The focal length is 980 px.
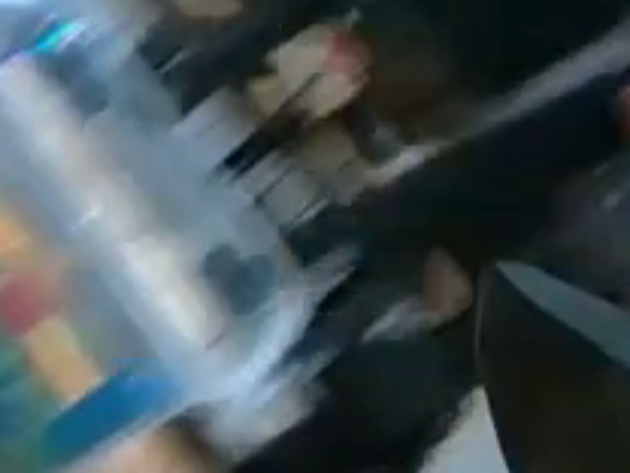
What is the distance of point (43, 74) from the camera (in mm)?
609

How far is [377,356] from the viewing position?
68.1cm

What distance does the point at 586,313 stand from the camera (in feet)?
0.320

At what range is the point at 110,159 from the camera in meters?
0.608

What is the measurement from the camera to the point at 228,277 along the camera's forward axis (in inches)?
23.53

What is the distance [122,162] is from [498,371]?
0.523 meters

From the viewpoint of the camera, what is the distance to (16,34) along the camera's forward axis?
0.574m

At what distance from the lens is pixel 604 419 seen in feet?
0.292

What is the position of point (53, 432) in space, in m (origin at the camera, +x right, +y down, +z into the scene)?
(-0.135, 0.101, 0.501)

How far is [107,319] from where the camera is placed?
477 millimetres

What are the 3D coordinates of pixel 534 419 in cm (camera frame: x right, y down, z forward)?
(2.0, 1.7, 10.0)

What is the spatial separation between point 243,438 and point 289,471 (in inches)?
1.58

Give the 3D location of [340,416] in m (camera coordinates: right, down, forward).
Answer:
(0.014, 0.121, 0.692)

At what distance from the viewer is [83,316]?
1.571 feet
